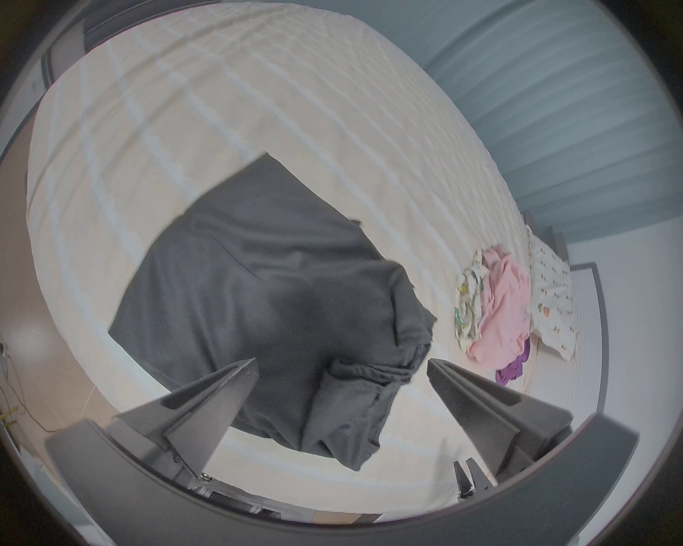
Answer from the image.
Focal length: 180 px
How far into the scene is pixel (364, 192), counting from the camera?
23.5 cm
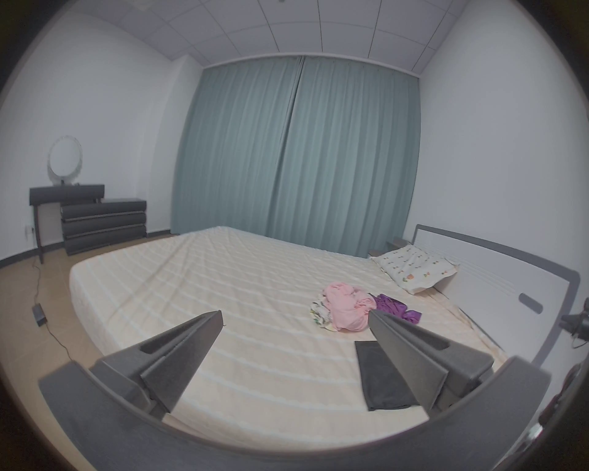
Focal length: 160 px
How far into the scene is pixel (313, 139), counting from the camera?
166.2 cm
